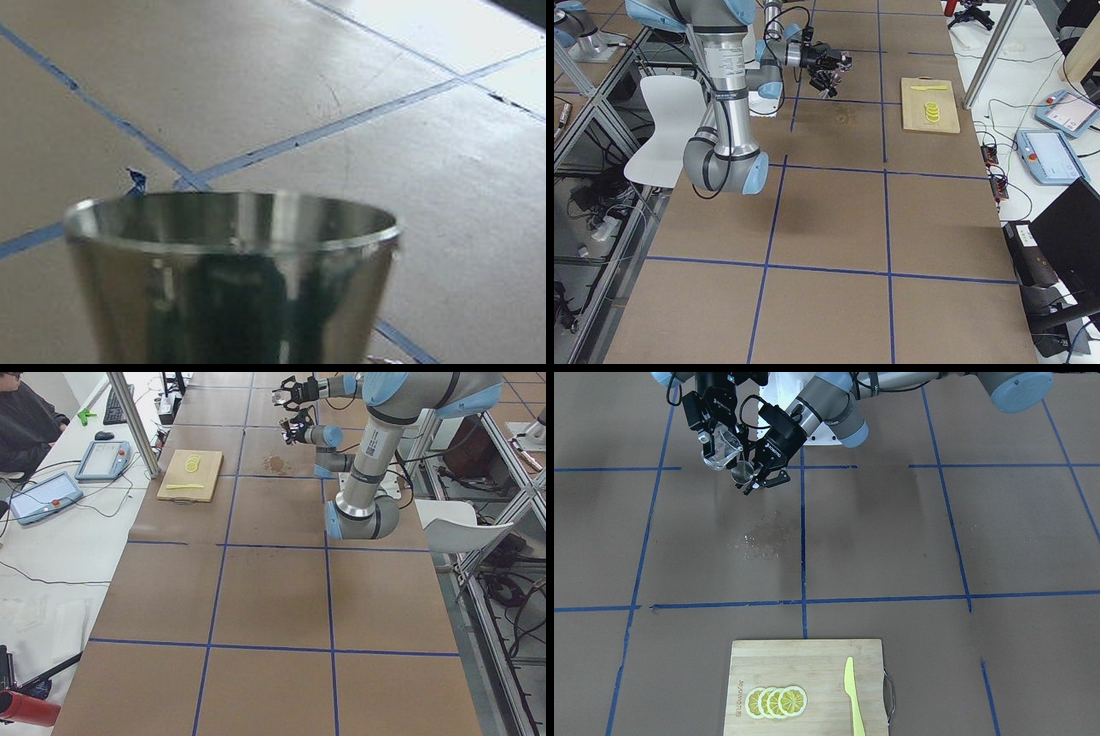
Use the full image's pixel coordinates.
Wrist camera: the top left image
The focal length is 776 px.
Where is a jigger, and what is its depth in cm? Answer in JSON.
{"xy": [232, 328], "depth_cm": 18.1}
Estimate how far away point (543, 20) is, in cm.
7.9
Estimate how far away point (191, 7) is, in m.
0.808
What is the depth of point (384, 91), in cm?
72.3
